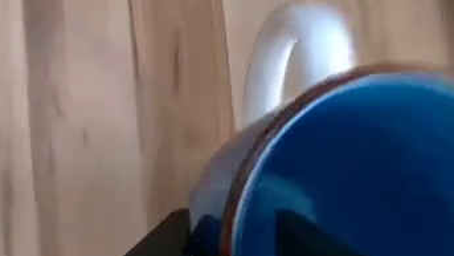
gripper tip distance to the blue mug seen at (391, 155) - 48 mm
